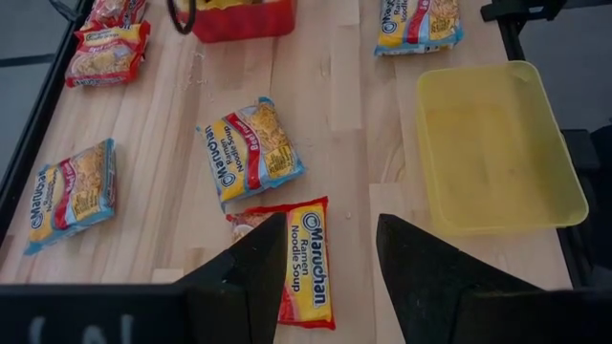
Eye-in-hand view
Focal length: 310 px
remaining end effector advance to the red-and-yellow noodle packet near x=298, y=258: 0.185 m
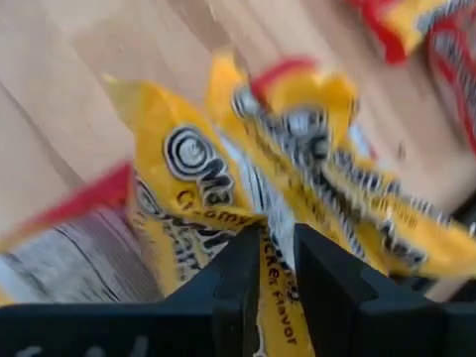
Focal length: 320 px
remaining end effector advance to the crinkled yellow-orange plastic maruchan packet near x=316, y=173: 0.030 m
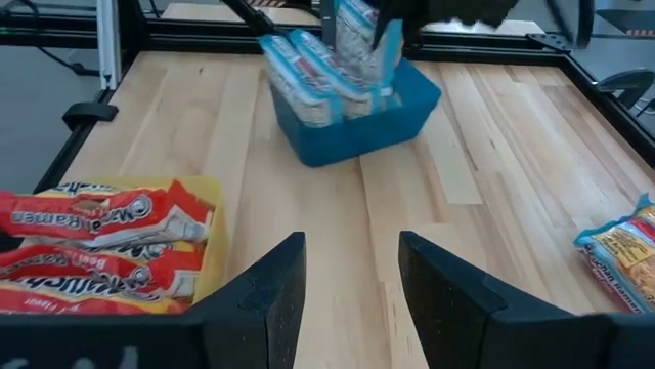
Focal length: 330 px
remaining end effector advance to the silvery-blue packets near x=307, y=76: 0.257 m
